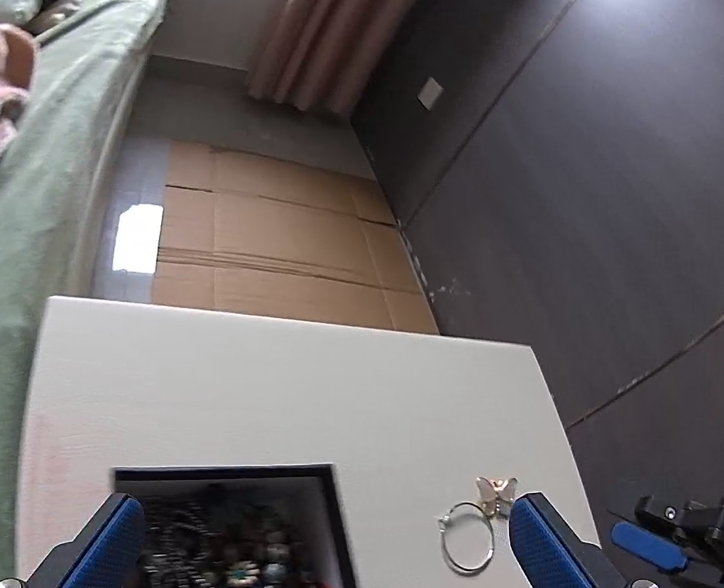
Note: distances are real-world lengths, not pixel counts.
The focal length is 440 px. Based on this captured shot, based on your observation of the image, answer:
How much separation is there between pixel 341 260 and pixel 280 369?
0.829m

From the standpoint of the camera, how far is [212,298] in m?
0.849

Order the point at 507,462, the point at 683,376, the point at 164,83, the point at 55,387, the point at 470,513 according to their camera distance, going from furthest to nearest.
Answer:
the point at 164,83 > the point at 683,376 > the point at 507,462 > the point at 470,513 > the point at 55,387

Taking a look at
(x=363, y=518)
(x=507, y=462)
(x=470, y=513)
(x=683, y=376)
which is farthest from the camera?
(x=683, y=376)

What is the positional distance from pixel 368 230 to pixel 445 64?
1.920 feet

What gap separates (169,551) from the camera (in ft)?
0.514

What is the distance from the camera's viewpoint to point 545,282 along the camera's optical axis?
831 mm

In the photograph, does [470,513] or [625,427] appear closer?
[470,513]

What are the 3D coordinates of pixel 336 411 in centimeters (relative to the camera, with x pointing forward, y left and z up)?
(28.4, 1.6, -7.8)

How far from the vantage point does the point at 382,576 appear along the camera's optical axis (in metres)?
0.221

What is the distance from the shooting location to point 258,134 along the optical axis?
1.349 meters

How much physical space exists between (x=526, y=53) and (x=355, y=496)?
1.070 m

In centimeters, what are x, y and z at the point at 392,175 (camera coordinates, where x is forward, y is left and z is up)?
(139.1, -10.1, 39.0)

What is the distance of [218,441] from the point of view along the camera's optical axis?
0.761 ft

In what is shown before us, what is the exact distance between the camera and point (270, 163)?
4.150 feet

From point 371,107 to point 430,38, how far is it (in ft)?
1.250

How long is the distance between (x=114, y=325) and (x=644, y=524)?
12.56 inches

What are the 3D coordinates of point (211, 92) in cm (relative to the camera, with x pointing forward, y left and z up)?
(140.9, 52.1, 75.5)

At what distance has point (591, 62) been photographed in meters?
0.747

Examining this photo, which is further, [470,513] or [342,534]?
[470,513]

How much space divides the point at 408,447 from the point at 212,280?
27.43 inches

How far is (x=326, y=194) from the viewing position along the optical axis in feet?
4.180

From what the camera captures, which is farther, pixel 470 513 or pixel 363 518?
pixel 470 513
